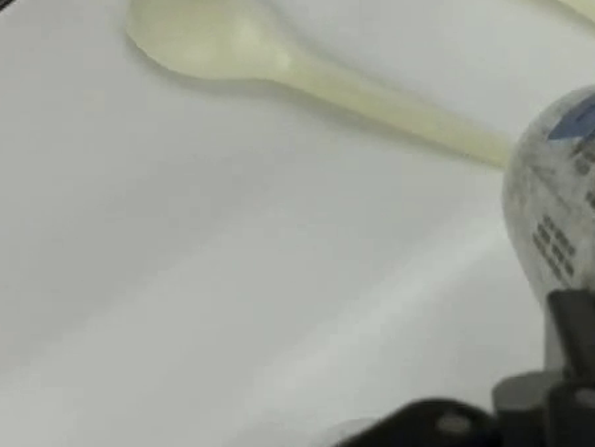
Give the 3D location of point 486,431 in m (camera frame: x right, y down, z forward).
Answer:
(0.023, 0.026, 0.117)

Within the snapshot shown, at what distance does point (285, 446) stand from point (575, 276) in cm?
24.8

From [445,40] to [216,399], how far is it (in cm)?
16.6

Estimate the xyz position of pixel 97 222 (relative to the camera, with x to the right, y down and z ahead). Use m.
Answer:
(-0.071, 0.000, 0.366)

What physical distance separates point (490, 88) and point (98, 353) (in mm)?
179

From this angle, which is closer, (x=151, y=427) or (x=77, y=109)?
(x=77, y=109)

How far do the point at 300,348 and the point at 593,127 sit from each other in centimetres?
20.6

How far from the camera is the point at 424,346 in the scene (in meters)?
0.385

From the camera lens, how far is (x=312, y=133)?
14.04 inches

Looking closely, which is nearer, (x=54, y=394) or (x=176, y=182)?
(x=176, y=182)

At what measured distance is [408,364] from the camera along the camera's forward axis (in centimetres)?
38.7

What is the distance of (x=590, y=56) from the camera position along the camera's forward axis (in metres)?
0.350

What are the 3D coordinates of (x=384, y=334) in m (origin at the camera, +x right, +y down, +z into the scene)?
(0.035, 0.044, 0.383)

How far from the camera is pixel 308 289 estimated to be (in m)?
0.376

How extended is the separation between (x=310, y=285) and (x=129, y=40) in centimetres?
11.1

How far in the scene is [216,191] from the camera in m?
0.363

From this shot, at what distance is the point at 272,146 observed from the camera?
358 mm

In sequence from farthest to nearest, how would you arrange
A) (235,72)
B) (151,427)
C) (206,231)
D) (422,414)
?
(151,427) > (206,231) > (235,72) > (422,414)

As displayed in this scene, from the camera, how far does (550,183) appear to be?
0.202m

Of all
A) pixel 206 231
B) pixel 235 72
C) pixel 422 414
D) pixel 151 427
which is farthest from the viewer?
pixel 151 427

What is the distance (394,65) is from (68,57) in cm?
11.2

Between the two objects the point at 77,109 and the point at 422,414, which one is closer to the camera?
the point at 422,414

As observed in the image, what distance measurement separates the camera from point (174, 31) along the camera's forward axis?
338mm
